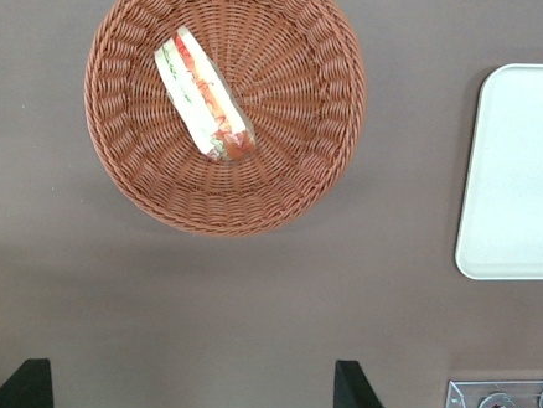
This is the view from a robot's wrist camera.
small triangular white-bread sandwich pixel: column 202, row 96
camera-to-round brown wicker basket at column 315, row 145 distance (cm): 55.6
